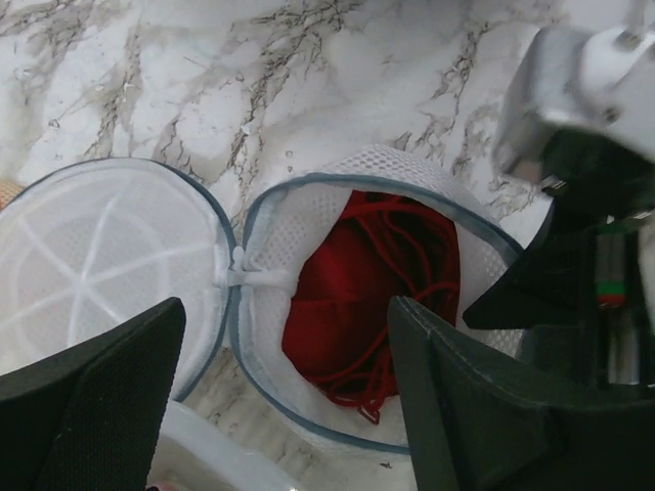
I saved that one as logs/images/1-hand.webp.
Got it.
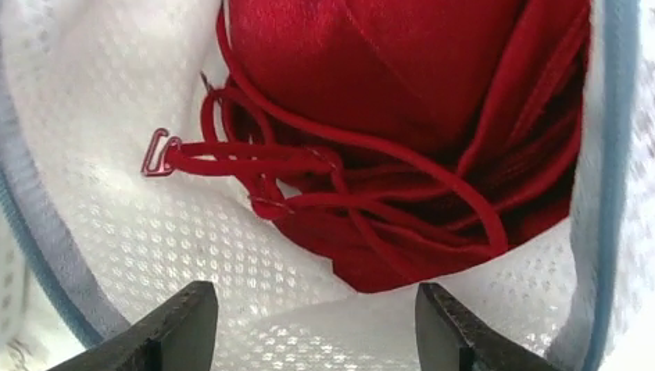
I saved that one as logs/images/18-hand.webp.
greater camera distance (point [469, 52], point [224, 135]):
point [224, 135]
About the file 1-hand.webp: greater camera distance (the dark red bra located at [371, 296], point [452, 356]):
the dark red bra located at [371, 296]
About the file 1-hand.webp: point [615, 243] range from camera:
0.135 meters
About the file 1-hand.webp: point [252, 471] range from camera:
0.184 meters
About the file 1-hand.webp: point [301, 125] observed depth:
0.342 meters
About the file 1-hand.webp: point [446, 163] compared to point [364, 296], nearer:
point [364, 296]
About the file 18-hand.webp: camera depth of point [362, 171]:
0.176 meters
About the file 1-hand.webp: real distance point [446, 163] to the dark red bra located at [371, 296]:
0.142 meters
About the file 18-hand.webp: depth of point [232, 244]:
0.185 meters
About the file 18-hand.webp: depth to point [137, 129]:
0.186 meters
